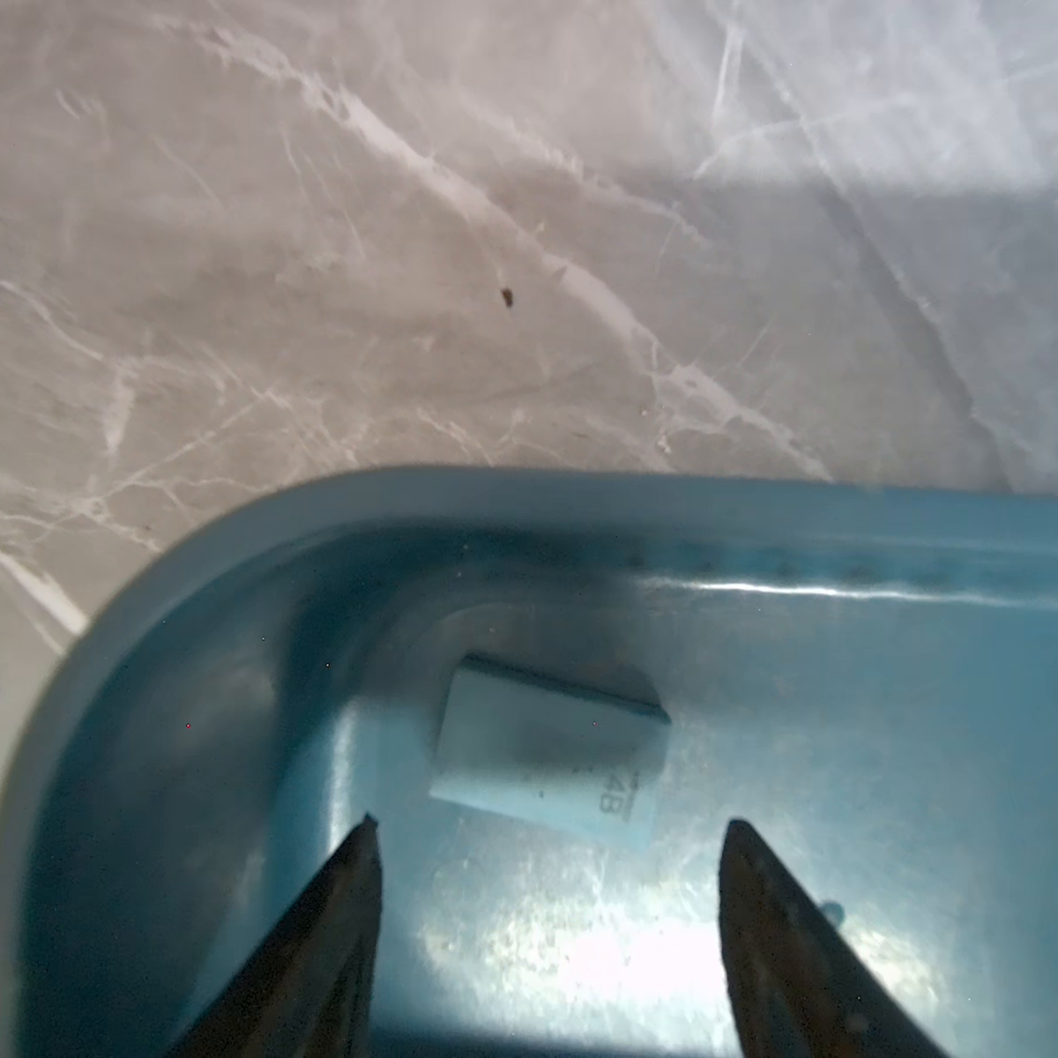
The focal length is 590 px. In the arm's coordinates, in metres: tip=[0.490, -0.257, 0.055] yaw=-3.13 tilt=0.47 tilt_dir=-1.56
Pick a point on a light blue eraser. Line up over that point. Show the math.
Light blue eraser: pixel (547, 741)
Spot straight below the gripper: (555, 797)
Error right in the image ≈ -0.001 m
Error up in the image ≈ 0.011 m
Image right, in the arm's axes = (cos(yaw), sin(yaw)) = (cos(-3.13), sin(-3.13)) = (-1.000, -0.012)
Image up, in the arm's axes = (-sin(yaw), cos(yaw)) = (0.012, -1.000)
Move = error right · image right + error up · image up = -0.001 · (-1.000, -0.012) + 0.011 · (0.012, -1.000) = (0.001, -0.011) m
New position = tip + move = (0.490, -0.257) + (0.001, -0.011) = (0.491, -0.268) m
Length of the move = √(0.001² + (-0.011)²) = 0.011 m
Lined up before moving (within 0.02 m)? 0.011 < 0.02, so yes
